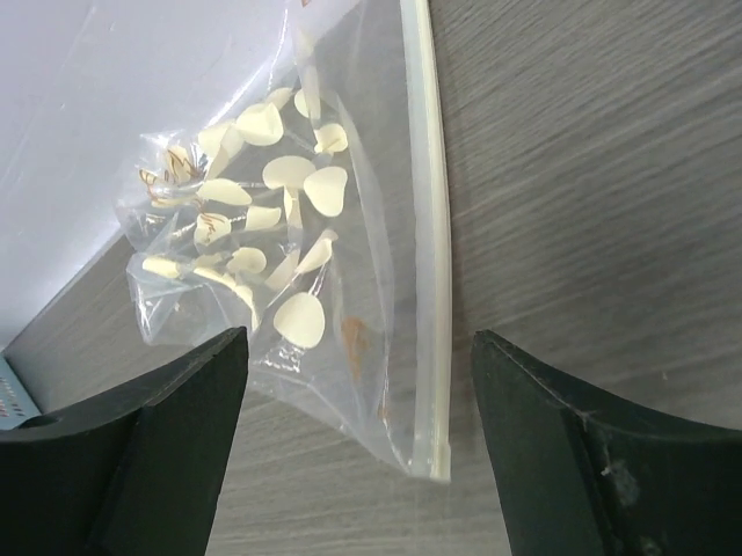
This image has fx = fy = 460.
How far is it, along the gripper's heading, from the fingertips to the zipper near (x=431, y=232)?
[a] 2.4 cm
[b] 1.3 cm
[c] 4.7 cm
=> [c]
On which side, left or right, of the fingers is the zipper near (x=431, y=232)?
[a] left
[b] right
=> [b]
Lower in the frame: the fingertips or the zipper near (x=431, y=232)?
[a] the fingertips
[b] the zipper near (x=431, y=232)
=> [a]
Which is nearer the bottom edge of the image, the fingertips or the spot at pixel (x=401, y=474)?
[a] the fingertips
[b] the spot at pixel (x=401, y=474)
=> [b]
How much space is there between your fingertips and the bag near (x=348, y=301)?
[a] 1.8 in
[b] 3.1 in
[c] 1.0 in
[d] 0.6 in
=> [b]
